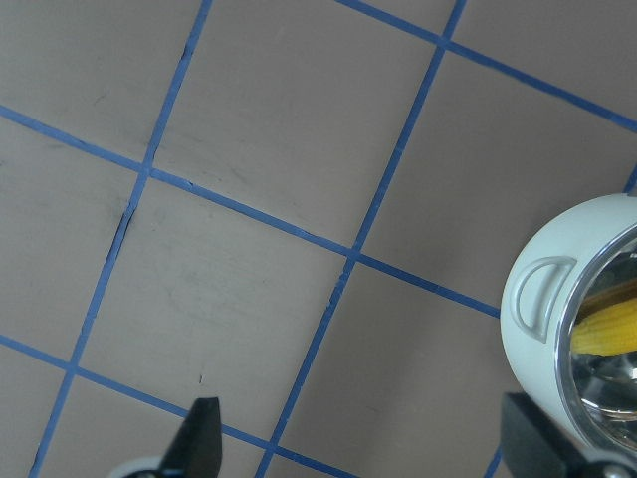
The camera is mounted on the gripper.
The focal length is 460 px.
**Question:** What's the left-right separation from the fingertips to the corn? (in cm)
**Answer:** Right by 25.4 cm.

**Question:** Along the tool's pointing axis, how far past the tip is the corn? (in cm)
**Answer:** 26.2 cm.

